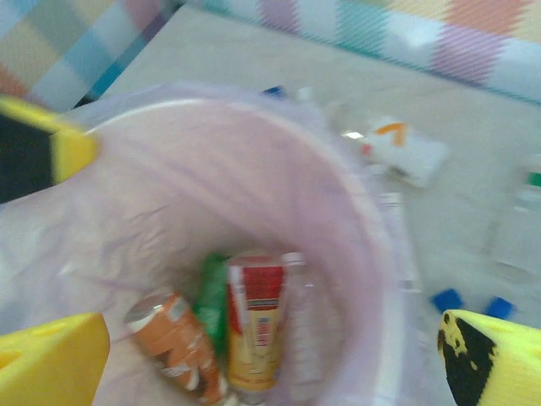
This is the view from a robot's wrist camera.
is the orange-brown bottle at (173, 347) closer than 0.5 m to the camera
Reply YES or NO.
YES
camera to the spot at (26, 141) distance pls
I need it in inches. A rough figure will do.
8 in
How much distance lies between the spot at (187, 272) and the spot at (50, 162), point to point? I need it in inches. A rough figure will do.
10 in
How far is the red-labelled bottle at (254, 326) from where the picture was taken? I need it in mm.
360 mm
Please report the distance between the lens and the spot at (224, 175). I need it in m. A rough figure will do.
0.30 m
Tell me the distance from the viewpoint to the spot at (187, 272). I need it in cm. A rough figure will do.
43 cm
